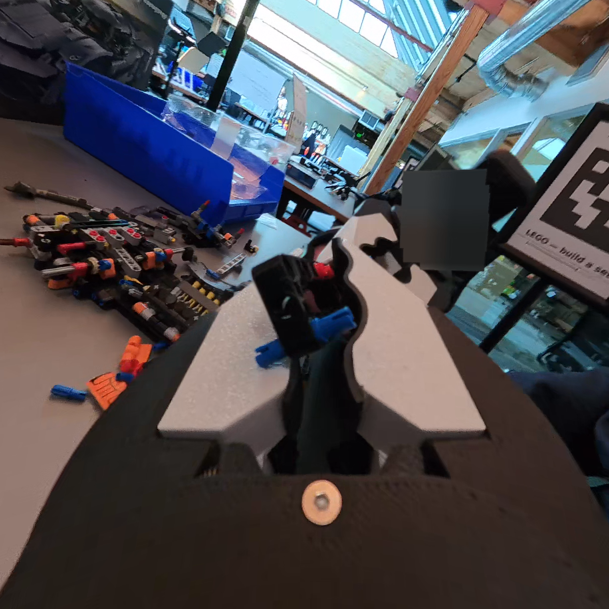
Which one is more distant from the lens: the small black lego assembly at (291, 310) or pixel (26, 317)?
My answer is pixel (26, 317).
Which one is more distant from the lens: pixel (553, 18) or the blue bin at (147, 144)?
My answer is pixel (553, 18).
Which one is more distant from the lens: the grey table at (3, 352) or the dark lego box at (23, 20)?
My answer is the dark lego box.
Which one is more distant from the lens: pixel (219, 345) or pixel (277, 470)?
My answer is pixel (277, 470).
